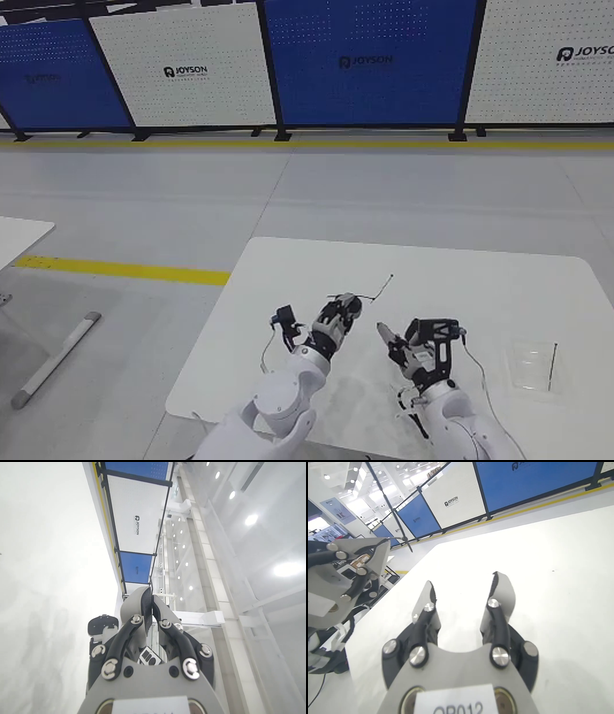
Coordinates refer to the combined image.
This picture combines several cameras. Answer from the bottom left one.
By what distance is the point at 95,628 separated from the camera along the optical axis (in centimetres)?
22.5

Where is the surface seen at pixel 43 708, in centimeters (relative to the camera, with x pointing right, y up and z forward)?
(-21.1, -22.4, 19.2)

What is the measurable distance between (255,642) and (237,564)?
1861 mm

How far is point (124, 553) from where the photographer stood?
7.965 ft

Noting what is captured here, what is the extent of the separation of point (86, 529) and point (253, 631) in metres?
3.160

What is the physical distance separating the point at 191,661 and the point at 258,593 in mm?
3108

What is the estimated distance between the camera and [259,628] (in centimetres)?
212.0

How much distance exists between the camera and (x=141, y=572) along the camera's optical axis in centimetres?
299.2

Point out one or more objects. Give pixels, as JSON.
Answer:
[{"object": "zip tie", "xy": [150, 580]}]

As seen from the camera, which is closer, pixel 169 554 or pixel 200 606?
pixel 200 606

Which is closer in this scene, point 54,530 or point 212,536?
point 54,530

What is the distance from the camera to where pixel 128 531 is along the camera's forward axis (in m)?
2.009

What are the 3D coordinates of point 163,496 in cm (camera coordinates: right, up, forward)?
(18.9, 147.0, 160.5)

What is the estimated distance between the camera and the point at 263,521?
2.178 metres

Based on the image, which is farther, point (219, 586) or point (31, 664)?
point (219, 586)

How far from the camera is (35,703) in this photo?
0.174 m

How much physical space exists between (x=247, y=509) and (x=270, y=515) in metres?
0.722

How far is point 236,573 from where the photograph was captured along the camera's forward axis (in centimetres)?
279.2
